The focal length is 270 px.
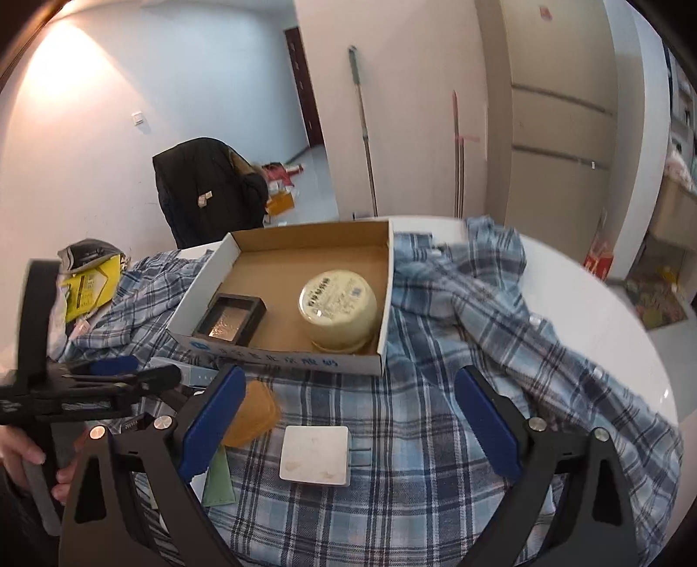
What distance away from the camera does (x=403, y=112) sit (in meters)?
1.175

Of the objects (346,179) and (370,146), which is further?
(346,179)

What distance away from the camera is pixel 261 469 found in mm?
175

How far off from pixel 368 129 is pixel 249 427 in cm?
150.7

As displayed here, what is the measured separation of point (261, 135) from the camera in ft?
8.919

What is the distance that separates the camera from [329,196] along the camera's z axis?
2.309 meters

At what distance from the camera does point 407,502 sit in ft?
0.467

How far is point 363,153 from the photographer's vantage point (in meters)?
1.392

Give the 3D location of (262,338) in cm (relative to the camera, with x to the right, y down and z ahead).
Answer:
(-9.1, 5.0, 27.7)

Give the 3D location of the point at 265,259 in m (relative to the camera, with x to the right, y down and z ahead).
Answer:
(-0.118, -0.046, 0.372)

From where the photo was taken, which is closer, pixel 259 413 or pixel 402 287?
pixel 259 413

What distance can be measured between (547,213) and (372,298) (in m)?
1.131

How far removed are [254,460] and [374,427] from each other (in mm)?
105

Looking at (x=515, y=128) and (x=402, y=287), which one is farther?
(x=515, y=128)

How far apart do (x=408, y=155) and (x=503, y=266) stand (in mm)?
1307

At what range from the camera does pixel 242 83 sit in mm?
2165

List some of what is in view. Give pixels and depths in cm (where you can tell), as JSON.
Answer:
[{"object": "plaid shirt", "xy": [479, 349], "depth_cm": 21.7}, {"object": "white square adapter", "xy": [316, 454], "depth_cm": 16.4}, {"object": "round white table", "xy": [610, 332]}, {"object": "black jacket", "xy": [205, 188], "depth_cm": 122.3}]

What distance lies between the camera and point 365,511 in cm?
14.4
